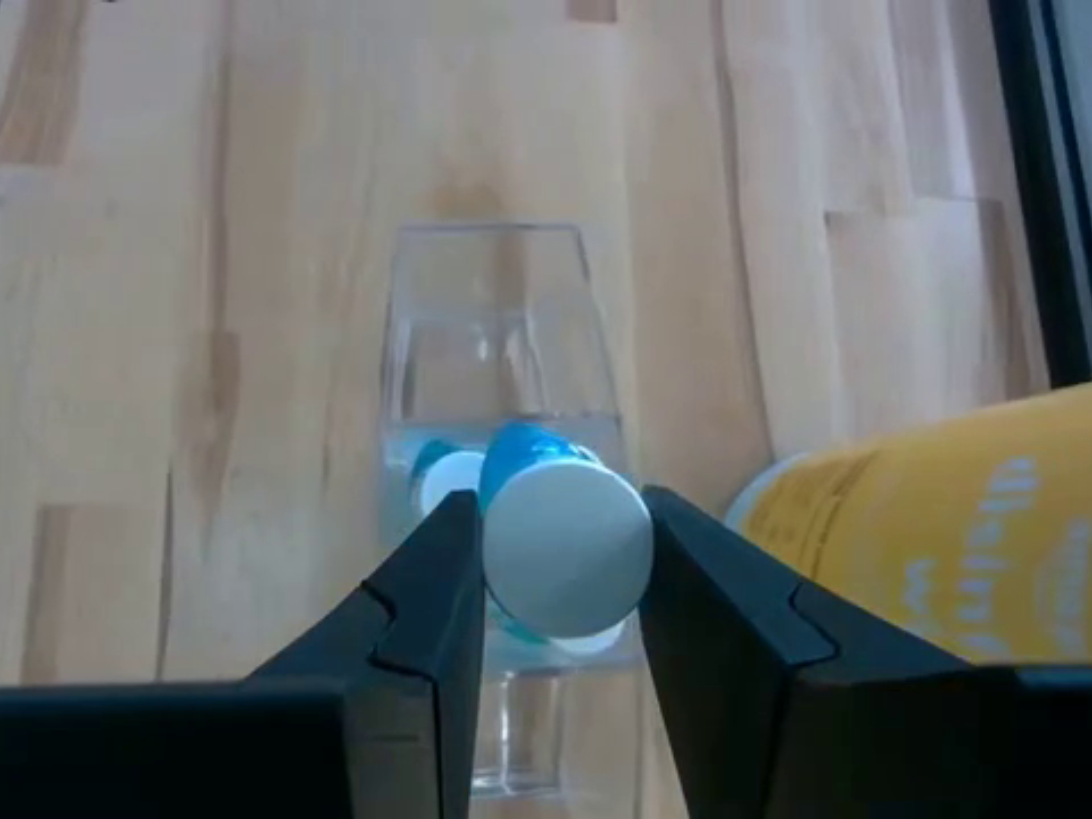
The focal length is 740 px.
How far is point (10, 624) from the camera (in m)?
0.25
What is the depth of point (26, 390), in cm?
26.1
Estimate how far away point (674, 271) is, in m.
0.30
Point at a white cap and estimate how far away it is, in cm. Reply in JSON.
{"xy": [567, 519], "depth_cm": 9.1}
